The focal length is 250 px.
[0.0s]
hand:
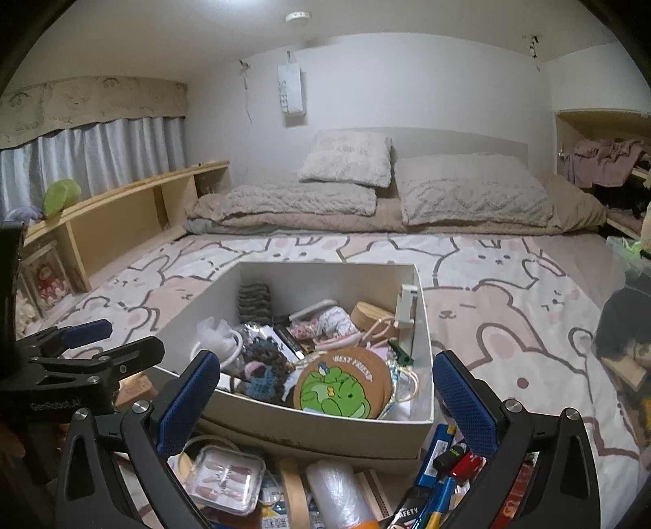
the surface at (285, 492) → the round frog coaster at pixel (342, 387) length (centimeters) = 12.2
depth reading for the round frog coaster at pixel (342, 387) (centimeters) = 23.7
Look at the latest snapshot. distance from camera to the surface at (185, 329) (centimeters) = 30.3
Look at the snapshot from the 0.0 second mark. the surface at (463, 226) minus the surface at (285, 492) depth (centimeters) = 62.3
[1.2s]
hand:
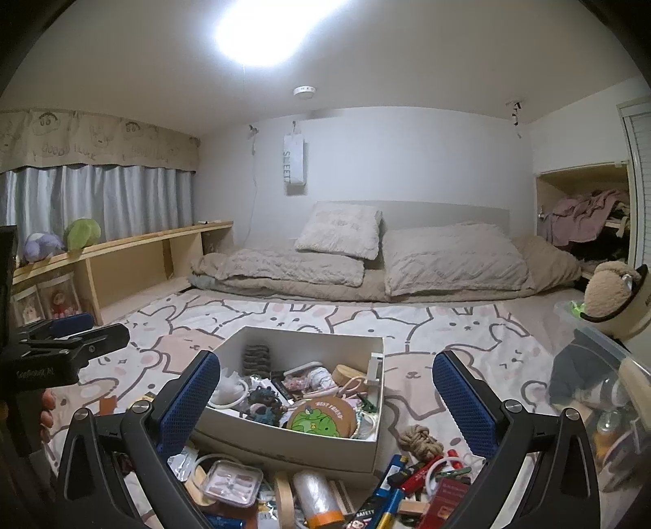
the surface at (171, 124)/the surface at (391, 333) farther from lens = surface at (171, 124)
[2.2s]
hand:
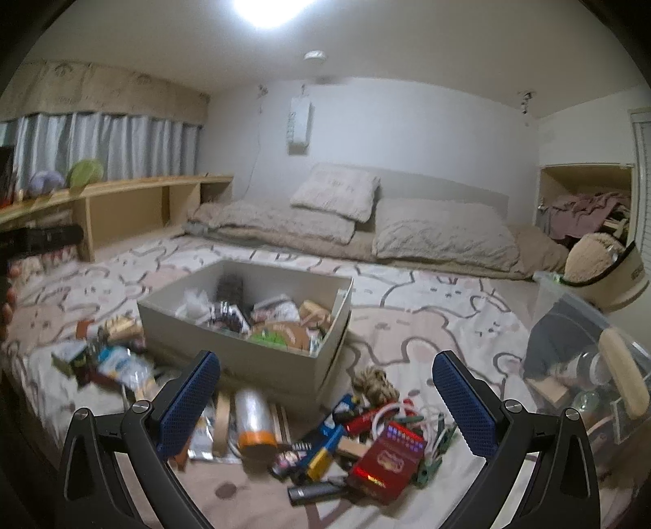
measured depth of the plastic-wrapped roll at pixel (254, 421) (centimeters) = 22.9
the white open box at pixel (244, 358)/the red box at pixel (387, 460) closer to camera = red box
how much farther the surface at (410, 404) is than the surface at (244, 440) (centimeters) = 10.4
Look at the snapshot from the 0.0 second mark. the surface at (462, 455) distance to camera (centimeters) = 18.0
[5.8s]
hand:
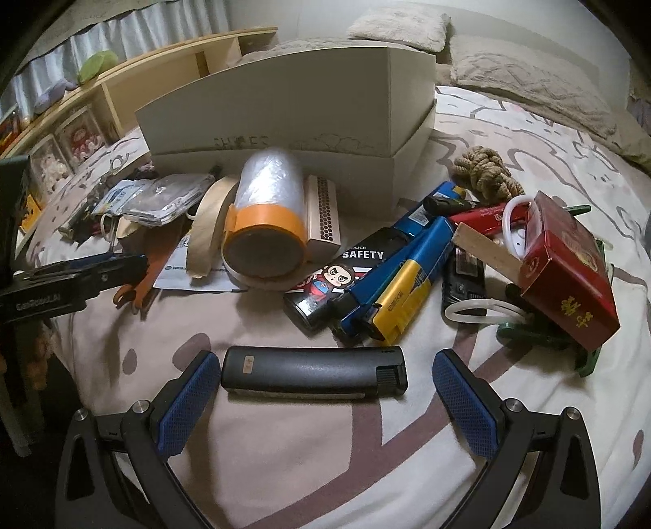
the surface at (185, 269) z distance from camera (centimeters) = 14.4
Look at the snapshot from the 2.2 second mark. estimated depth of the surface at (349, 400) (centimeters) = 32.2
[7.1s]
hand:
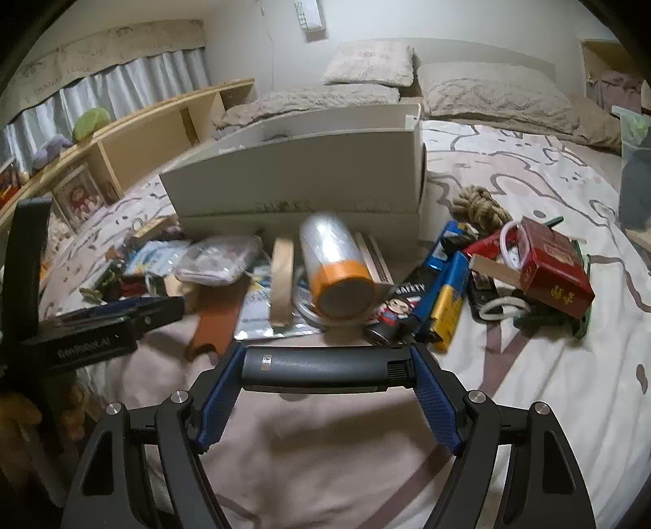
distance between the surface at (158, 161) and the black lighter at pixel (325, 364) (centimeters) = 133.8
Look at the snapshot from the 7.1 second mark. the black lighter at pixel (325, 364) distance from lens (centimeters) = 10.3
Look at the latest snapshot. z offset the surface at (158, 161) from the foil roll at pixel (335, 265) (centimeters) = 77.8
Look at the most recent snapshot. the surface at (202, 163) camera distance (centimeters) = 21.7
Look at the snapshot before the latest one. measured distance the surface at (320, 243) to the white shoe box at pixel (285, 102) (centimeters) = 9.6
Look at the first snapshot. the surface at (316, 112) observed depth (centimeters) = 107.5
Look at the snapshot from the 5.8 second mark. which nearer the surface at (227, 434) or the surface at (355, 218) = surface at (227, 434)
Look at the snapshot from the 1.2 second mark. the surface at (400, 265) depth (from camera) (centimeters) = 102.3
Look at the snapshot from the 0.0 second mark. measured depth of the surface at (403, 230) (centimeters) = 85.0
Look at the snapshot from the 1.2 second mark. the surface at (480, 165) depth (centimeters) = 113.8
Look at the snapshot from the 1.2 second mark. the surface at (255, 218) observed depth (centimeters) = 147.6
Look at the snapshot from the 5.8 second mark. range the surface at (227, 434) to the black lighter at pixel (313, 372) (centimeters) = 4.8
